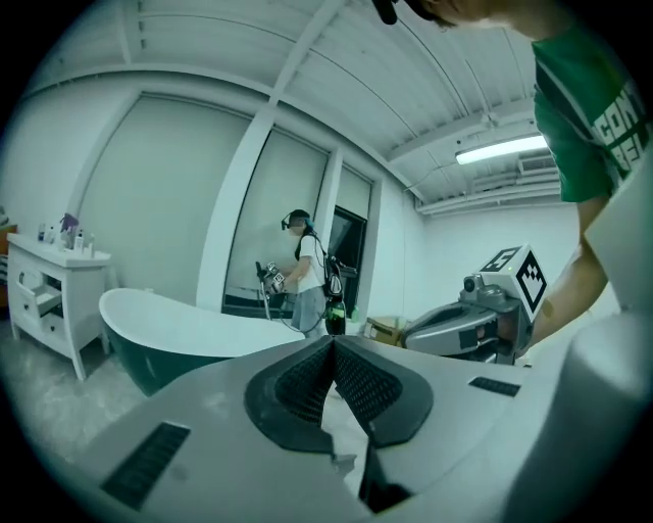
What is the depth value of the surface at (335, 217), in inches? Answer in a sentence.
The surface at (335, 217) has a depth from the camera of 77.0 inches.
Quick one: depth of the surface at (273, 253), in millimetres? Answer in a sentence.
The surface at (273, 253) appears at a camera distance of 1493 millimetres.
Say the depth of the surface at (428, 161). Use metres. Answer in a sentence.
The camera sees the surface at (428, 161) at a depth of 1.798 metres.
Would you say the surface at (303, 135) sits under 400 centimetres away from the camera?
Yep.
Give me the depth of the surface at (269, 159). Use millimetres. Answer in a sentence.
From the lens, the surface at (269, 159) is about 1417 millimetres away.
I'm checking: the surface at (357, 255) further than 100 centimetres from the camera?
Yep.
